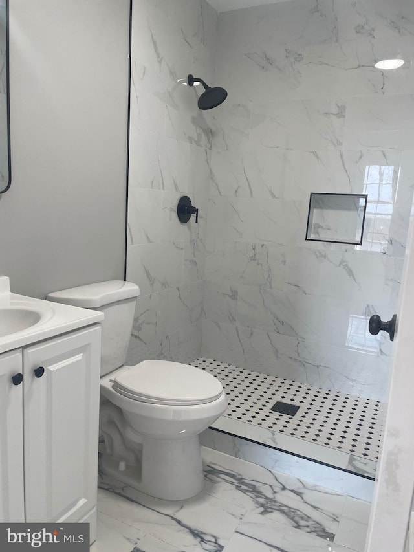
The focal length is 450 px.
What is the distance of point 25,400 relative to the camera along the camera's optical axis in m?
1.24

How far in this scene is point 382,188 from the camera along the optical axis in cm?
253

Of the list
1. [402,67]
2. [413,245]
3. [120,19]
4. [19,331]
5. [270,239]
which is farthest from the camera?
[270,239]

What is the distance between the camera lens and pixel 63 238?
188cm

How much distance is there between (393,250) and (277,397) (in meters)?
1.09

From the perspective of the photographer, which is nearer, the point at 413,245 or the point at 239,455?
the point at 413,245

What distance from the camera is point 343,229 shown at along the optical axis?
2.70m

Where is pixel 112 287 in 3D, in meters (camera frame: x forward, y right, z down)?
(1.96, -0.42, 0.05)

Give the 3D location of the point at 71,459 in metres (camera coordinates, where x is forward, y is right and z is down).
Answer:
(1.44, -0.44, 0.59)

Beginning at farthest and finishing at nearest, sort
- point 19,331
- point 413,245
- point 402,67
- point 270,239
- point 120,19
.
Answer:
1. point 270,239
2. point 402,67
3. point 120,19
4. point 19,331
5. point 413,245

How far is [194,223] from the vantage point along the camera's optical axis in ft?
9.52

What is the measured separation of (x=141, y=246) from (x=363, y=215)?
1.29m

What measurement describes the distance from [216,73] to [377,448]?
240 cm

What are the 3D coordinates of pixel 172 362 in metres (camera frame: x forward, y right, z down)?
(2.04, -0.16, 0.39)

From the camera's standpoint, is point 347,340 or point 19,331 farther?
point 347,340

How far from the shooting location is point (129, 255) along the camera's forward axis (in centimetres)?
232

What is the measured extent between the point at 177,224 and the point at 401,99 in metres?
1.42

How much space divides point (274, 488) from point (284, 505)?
0.35 feet

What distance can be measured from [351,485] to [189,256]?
1.60 meters

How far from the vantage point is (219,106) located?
291 cm

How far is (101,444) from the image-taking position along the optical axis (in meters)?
2.14

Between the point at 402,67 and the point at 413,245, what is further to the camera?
the point at 402,67

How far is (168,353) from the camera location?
2.80m
